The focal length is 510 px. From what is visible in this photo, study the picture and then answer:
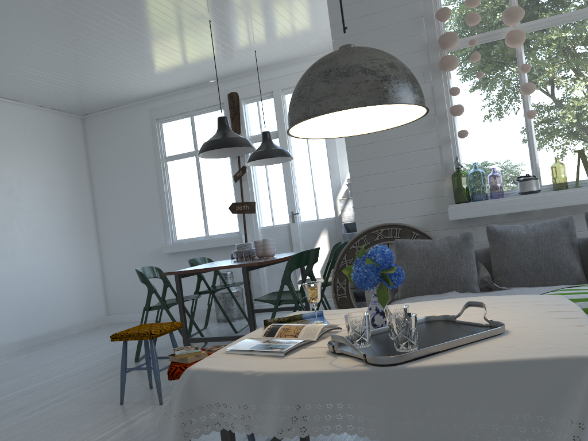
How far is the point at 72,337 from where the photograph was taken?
7822 mm

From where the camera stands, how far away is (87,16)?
17.5 ft

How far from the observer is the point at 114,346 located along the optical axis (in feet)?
21.5

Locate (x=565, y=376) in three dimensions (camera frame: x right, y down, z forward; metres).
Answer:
(0.78, 0.42, 1.45)

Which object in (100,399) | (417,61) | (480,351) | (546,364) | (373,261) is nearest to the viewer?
(546,364)

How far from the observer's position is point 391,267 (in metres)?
2.08

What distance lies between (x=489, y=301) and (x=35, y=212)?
23.9 ft

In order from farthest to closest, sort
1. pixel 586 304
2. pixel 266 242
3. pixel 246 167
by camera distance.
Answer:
1. pixel 246 167
2. pixel 266 242
3. pixel 586 304

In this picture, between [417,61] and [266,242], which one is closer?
[417,61]

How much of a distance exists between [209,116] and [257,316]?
325cm

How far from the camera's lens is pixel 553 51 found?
4272mm

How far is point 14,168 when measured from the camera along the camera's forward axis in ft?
24.7

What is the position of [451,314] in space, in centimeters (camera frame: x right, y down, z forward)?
(69, 38, 225)

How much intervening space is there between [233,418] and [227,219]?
6400 millimetres

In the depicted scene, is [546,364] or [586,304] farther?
[586,304]

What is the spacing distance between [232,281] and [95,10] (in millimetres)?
3925

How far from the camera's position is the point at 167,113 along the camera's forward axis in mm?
8321

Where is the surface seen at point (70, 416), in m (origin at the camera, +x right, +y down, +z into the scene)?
(-1.69, 1.41, 3.84)

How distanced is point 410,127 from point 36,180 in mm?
6008

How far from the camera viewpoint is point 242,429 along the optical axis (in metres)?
1.77

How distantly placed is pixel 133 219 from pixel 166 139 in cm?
147

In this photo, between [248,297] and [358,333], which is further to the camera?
[248,297]

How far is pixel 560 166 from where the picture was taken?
11506 mm
